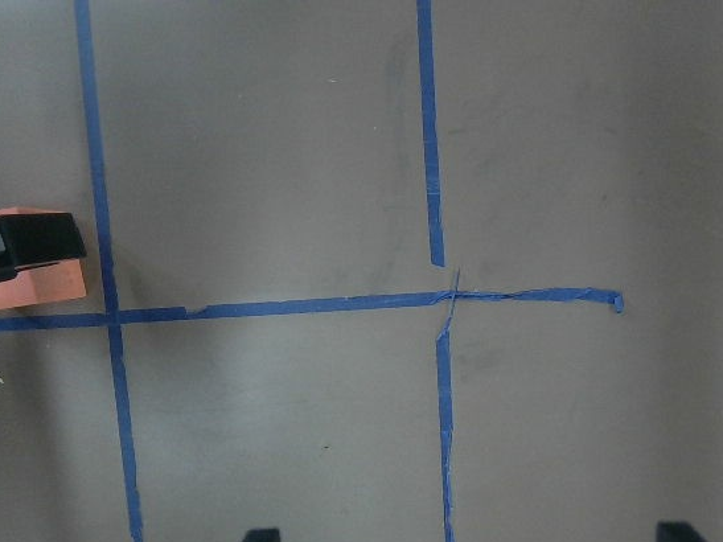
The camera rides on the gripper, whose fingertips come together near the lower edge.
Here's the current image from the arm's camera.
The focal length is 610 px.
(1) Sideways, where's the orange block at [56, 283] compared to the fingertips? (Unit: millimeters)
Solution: 262mm left
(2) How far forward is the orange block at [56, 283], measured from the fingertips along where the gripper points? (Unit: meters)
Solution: 0.261m
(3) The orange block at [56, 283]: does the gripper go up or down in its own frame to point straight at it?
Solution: up
